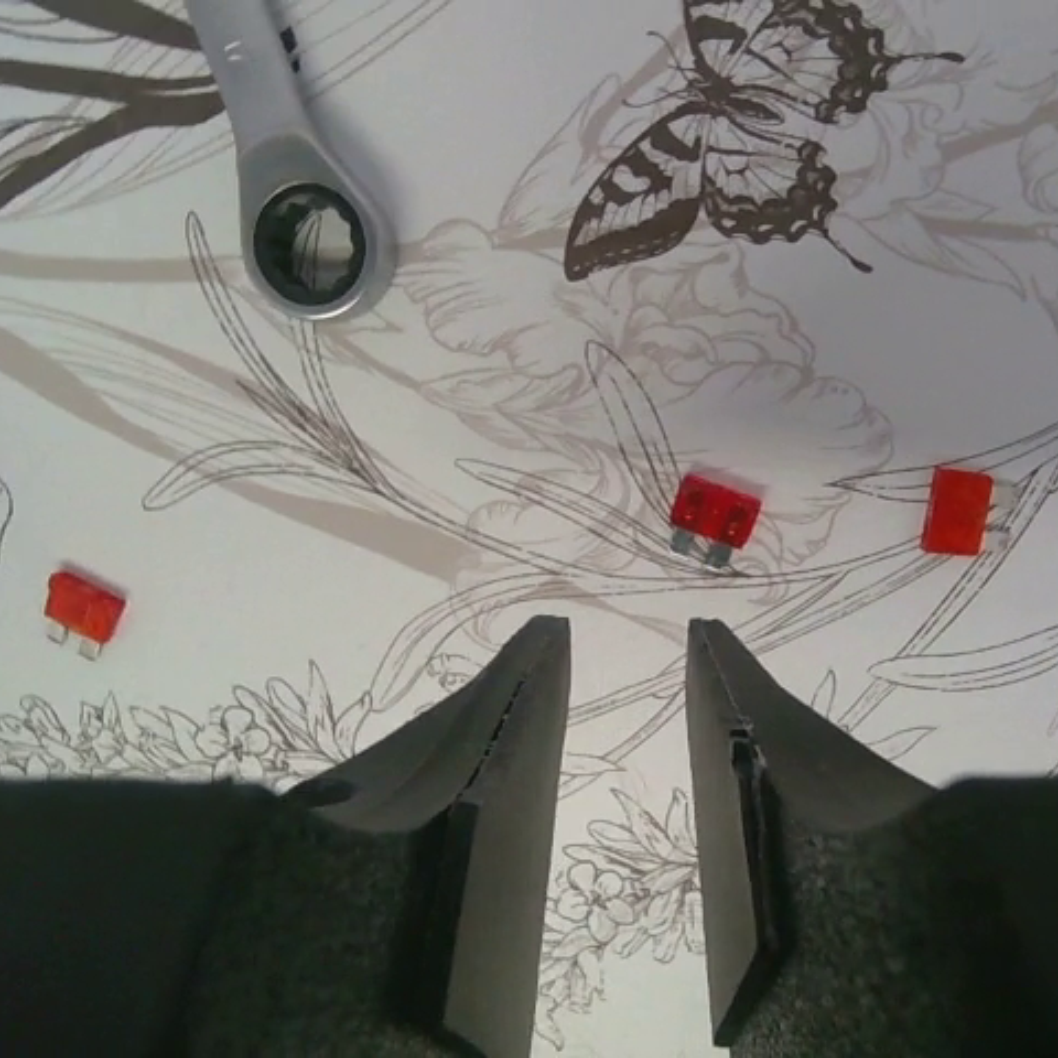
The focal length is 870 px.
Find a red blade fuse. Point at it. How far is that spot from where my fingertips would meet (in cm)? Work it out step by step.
Where the fingertips would meet: at (606, 639), depth ≈ 14.9 cm
Red blade fuse: at (82, 607), depth ≈ 21.9 cm
Forward = object depth − fingertip depth = 21.9 − 14.9 = 7.0 cm
Right of the fingertips ≈ -13.6 cm
Down from the fingertips ≈ 0.1 cm
Total distance = √(forward² + right² + down²) = √(7.0² + (-13.6)² + 0.1²) = 15.3 cm
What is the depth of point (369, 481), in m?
0.21
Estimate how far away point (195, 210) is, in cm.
20.1
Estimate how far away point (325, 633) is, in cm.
21.6
